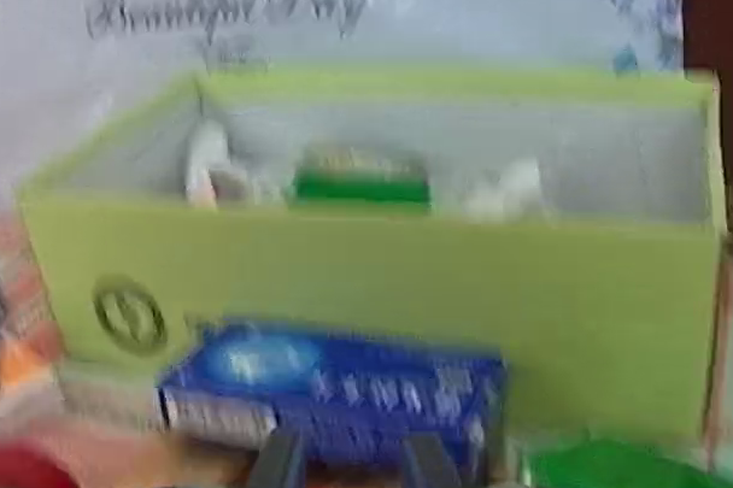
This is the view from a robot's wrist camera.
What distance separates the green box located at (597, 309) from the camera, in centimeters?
Estimated at 28.3 cm.

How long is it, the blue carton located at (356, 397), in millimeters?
Around 113 mm, longest side.

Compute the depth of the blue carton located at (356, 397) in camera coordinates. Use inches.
The camera is 11.1 in from the blue carton located at (356, 397).

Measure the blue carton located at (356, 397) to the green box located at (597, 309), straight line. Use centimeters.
Straight line: 8.3 cm.

